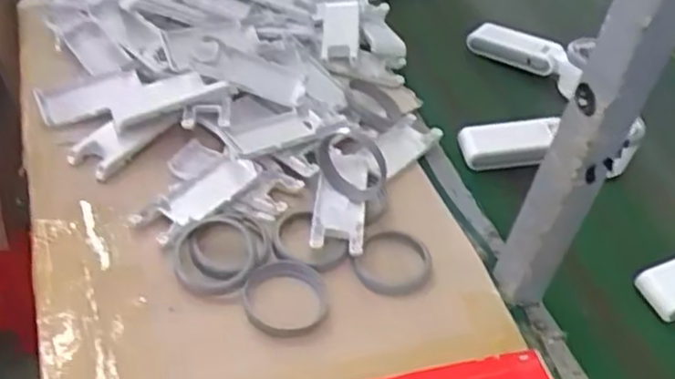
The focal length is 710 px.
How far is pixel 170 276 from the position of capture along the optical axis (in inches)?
19.59

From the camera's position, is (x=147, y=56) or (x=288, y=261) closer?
(x=288, y=261)

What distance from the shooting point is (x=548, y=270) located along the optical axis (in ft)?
1.685

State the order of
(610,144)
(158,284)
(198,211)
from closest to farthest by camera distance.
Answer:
(610,144) → (158,284) → (198,211)

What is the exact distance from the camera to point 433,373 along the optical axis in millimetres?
476

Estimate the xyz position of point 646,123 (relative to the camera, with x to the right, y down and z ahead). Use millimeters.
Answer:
(294, -63, 675)

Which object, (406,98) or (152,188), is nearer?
(152,188)

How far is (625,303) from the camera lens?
1.930 ft

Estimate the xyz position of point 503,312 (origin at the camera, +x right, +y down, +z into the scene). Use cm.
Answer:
(12.2, 9.0, 52.1)

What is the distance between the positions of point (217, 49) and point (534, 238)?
313 mm

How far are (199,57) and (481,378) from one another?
13.74 inches

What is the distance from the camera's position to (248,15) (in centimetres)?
67.8

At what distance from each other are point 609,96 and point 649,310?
9.64 inches

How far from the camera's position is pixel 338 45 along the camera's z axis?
2.362 feet

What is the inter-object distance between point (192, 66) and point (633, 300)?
1.374ft

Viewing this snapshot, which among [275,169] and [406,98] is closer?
[275,169]

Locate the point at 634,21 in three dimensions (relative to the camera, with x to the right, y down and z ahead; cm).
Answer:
(15.8, -8.9, 37.7)

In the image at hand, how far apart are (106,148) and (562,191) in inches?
14.00

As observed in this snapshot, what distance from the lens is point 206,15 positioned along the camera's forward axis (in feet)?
2.240

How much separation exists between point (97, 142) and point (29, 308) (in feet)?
2.469

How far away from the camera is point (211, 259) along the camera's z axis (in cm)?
51.8

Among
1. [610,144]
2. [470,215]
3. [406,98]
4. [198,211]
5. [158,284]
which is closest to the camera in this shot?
[610,144]

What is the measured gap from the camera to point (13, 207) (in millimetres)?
860
